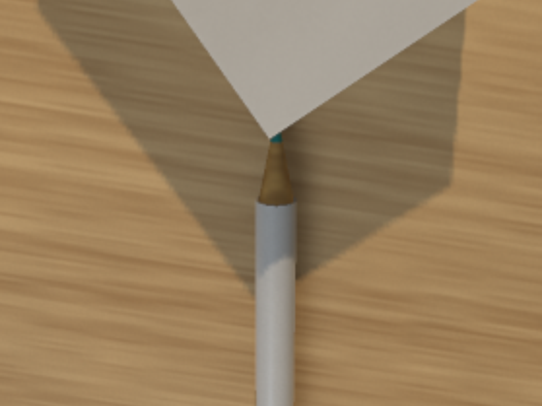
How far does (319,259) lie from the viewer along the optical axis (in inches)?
8.32

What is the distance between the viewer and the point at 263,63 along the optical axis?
15.2 cm

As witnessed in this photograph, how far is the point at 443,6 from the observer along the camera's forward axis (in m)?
0.148

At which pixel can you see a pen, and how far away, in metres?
[274,304], 0.204 metres

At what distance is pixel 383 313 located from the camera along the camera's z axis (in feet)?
0.711
